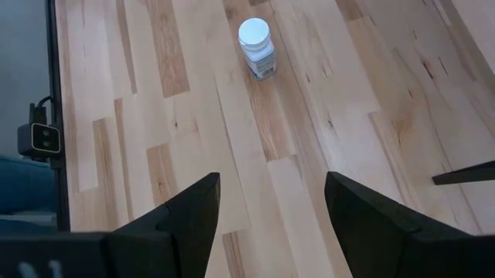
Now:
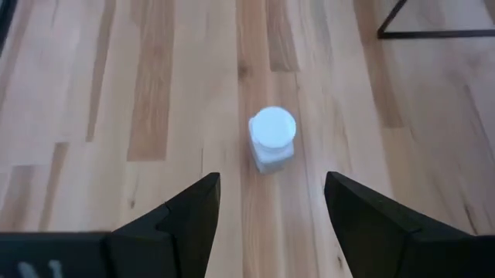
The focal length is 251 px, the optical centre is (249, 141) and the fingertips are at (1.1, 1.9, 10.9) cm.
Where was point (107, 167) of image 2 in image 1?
[152, 106]
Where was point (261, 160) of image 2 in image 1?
[252, 59]
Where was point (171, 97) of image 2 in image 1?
[182, 47]
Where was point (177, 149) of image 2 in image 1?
[196, 81]
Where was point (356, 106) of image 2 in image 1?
[322, 12]
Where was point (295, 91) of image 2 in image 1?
[272, 14]
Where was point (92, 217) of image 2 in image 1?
[152, 139]
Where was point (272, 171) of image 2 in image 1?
[265, 73]
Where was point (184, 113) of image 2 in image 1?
[194, 55]
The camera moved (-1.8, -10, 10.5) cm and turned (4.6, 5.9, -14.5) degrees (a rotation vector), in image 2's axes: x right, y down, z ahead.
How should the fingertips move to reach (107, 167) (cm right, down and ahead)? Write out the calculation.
Match in image 1: (152, 106)
Lens distortion: small
Corrected for the turn = (152, 106) rotated by (-4.6, -5.9, 14.5) degrees = (133, 98)
Shift in y = 98 - 167 = -69 px
Pixels from centre = 98 - 141 = -43 px
Depth = (focal length × move down - pixels from centre × move ahead) / shift = (251 × (-10) - (-43) × 10.5) / (-69) = (-2510 - (-451.5)) / (-69) = -2058.5 / (-69) = 29.8 cm
Right of the camera = (x - centre x) × depth / focal length = (107 - 249) × 29.8 / 251 = -16.9 cm
Down from the camera = (y - centre y) × depth / focal length = (167 - 141) × 29.8 / 251 = 3.1 cm
From the fingertips = (right, down, depth) - fingertips = (-16.9, 3.1, 29.8) - (1.1, 1.9, 10.9) = (-18.0, 1.2, 18.9) cm
Between the fingers? no
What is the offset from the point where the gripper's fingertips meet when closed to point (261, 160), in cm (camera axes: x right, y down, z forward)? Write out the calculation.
Match in image 1: (252, 59)
Lens distortion: small
Corrected for the turn = (252, 59) rotated by (-4.6, -5.9, 14.5) degrees = (244, 81)
Shift in y = 81 - 160 = -79 px
Pixels from centre = 81 - 141 = -60 px
Depth = (focal length × move down - pixels from centre × move ahead) / shift = (251 × (-10) - (-60) × 10.5) / (-79) = (-2510 - (-630)) / (-79) = -1880 / (-79) = 23.8 cm
Right of the camera = (x - centre x) × depth / focal length = (261 - 249) × 23.8 / 251 = 1.1 cm
Down from the camera = (y - centre y) × depth / focal length = (160 - 141) × 23.8 / 251 = 1.8 cm
From the fingertips = (right, down, depth) - fingertips = (1.1, 1.8, 23.8) - (1.1, 1.9, 10.9) = (0.0, -0.1, 12.9) cm
Between the fingers? no
